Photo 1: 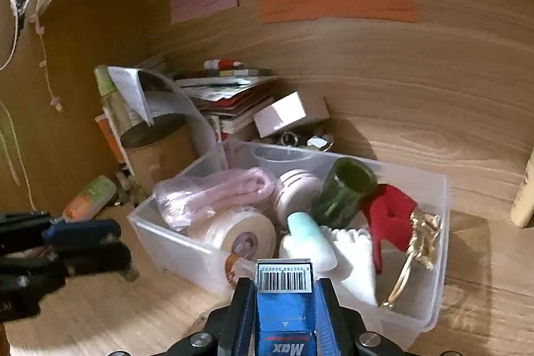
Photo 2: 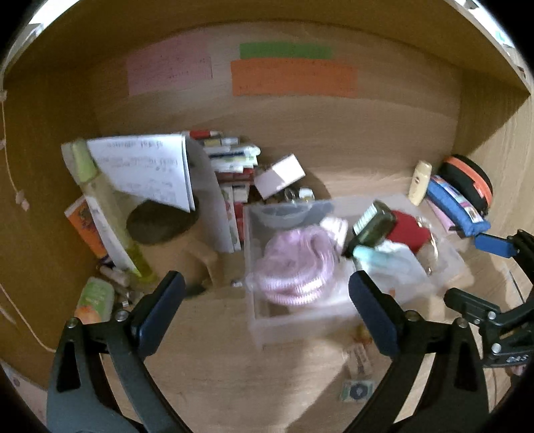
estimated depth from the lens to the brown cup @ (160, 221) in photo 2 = 18.7 cm.
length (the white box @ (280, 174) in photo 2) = 7.0 cm.
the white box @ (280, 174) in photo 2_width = 3.7 cm.
